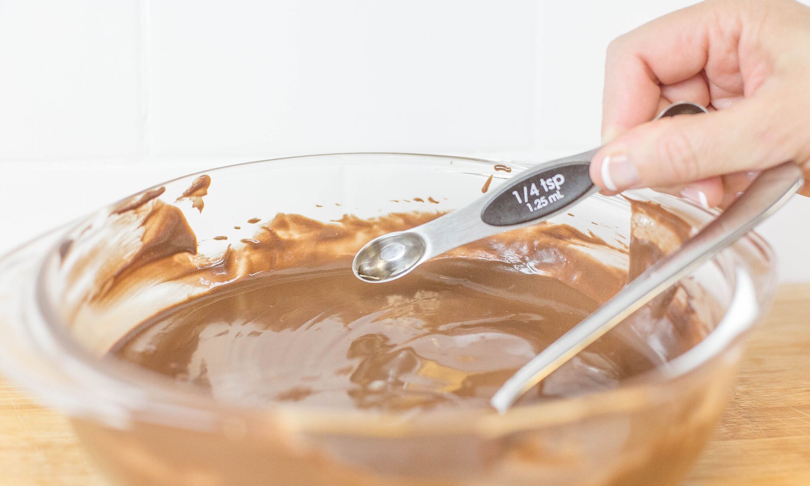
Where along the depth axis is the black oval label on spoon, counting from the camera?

46.3 centimetres

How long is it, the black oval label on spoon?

5.3 centimetres

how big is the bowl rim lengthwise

20.6 centimetres

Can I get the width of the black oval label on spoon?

2.0 centimetres

